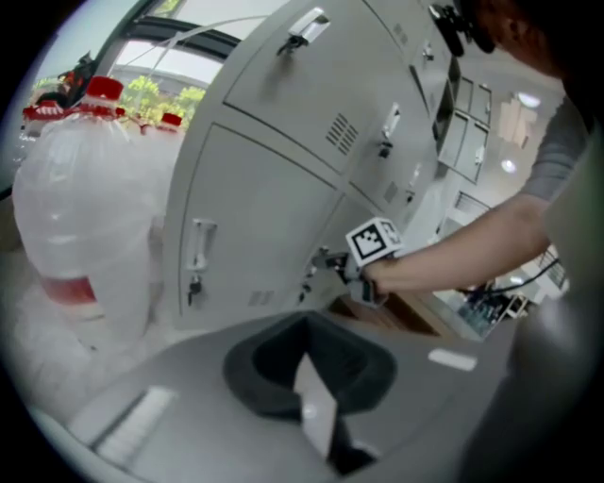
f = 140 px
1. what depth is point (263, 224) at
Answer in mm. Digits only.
273
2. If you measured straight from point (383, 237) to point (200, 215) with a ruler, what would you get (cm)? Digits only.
30.9
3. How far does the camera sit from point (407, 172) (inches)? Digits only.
16.5
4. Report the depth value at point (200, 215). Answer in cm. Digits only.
20.3
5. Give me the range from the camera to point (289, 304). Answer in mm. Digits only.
509
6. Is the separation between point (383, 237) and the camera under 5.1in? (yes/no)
No
